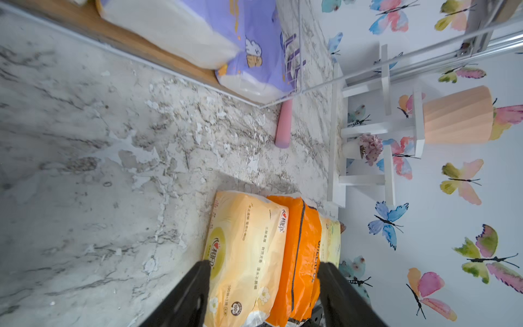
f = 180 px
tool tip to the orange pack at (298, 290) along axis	9 cm
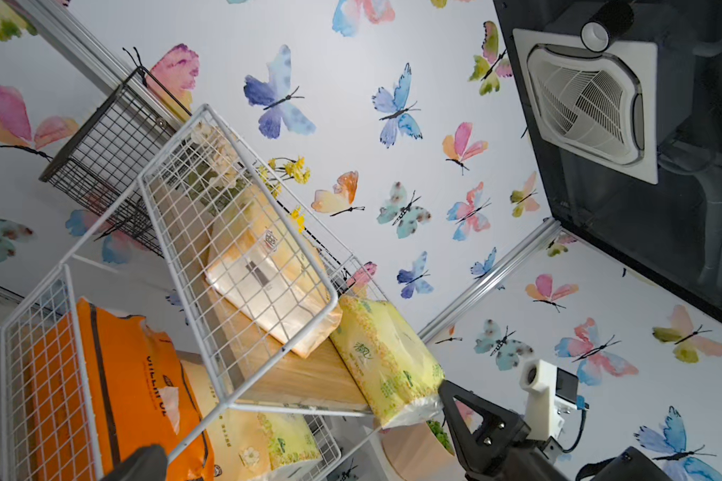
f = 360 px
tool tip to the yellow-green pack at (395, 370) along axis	18 cm
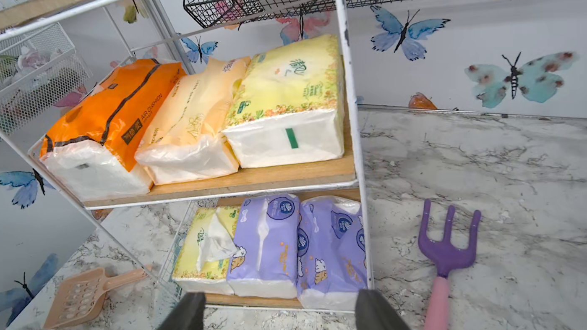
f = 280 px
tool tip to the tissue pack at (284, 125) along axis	14 cm
